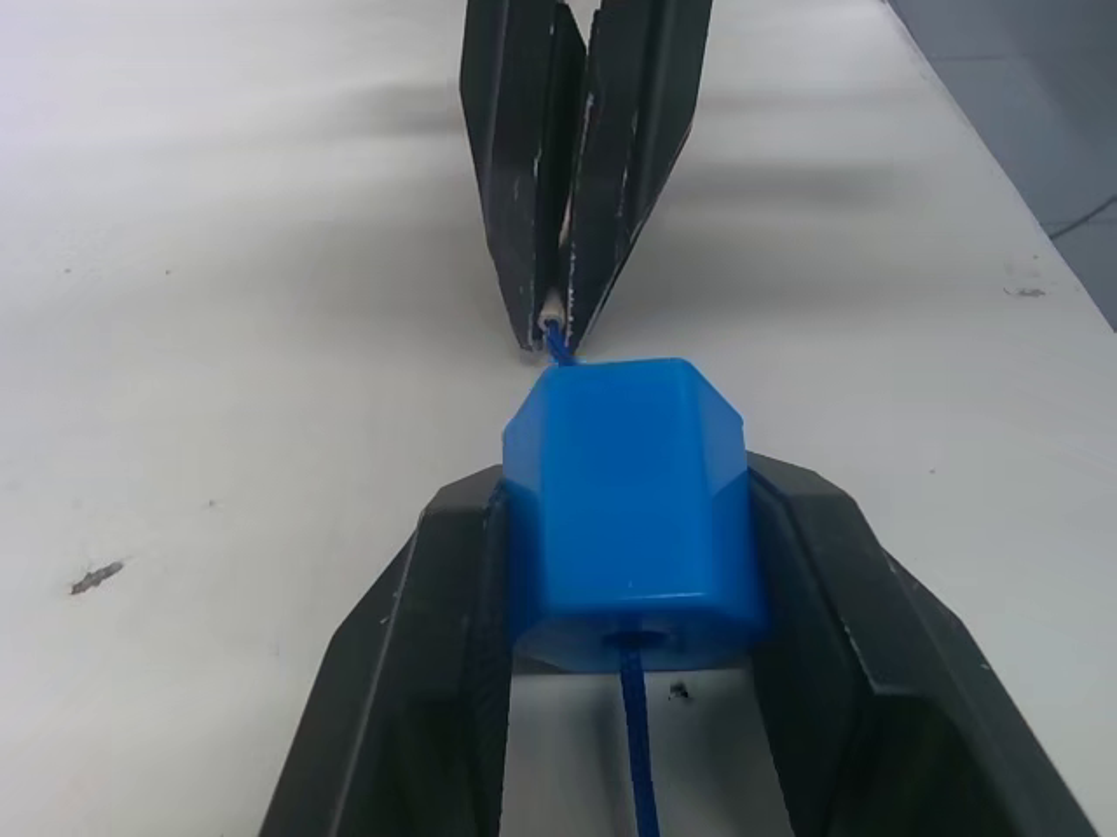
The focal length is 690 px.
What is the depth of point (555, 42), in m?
0.100
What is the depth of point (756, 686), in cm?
8.3
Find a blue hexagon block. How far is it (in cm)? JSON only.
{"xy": [632, 506], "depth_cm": 7.5}
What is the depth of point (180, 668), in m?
0.097
